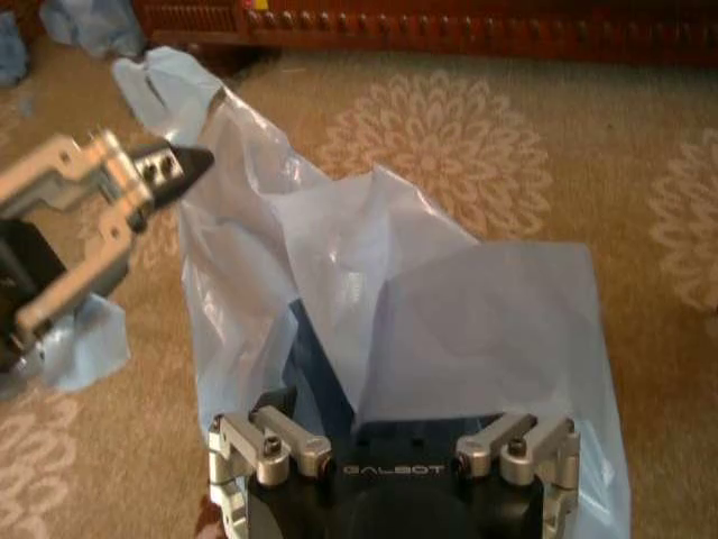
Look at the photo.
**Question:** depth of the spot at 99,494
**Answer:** Approximately 50 centimeters.

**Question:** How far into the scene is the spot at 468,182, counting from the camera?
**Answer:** Around 68 centimeters.

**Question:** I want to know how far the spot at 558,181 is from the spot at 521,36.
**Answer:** I get 21 centimeters.

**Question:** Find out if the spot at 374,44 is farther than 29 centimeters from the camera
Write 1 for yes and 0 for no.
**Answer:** 1

